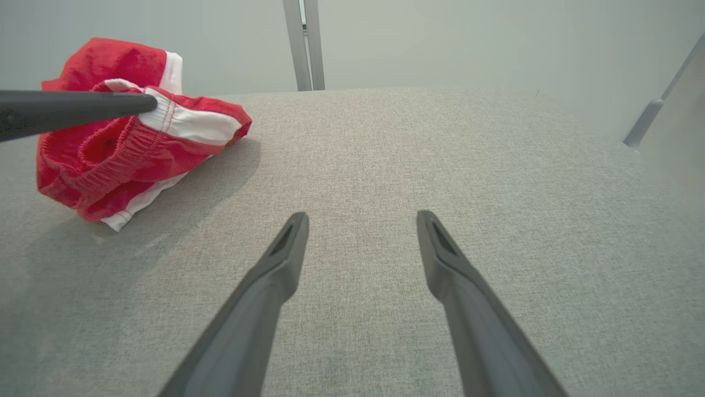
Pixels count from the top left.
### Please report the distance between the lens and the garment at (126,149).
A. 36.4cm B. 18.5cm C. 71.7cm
B

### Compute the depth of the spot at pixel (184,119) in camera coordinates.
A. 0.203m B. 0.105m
A

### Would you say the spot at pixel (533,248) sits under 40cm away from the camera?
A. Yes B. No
A

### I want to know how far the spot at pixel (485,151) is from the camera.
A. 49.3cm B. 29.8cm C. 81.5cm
B

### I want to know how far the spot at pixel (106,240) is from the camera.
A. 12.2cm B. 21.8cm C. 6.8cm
B

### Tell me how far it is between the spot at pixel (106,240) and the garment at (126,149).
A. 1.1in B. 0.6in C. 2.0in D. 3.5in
D

